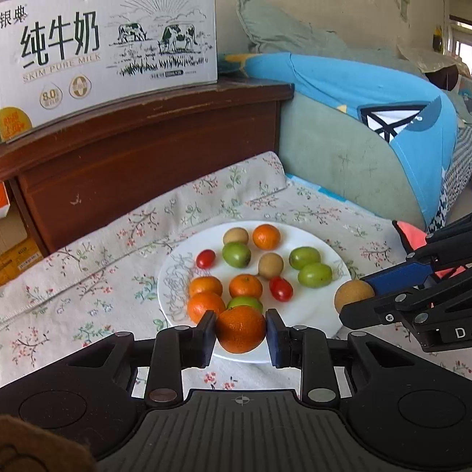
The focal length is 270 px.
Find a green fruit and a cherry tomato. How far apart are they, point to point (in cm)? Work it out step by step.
Green fruit: pixel (314, 276), depth: about 26.4 cm
Cherry tomato: pixel (282, 291), depth: about 25.6 cm
Difference in the image plane: about 3.6 cm
Depth difference = 26.4 - 25.6 = 0.8 cm
Total distance = sqrt(difference in the image plane^2 + depth difference^2) = sqrt(3.6^2 + 0.8^2) = 3.7 cm
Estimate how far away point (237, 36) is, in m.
0.564
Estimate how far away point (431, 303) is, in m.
0.113
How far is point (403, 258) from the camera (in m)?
0.324
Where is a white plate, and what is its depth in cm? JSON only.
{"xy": [310, 307], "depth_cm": 25.7}
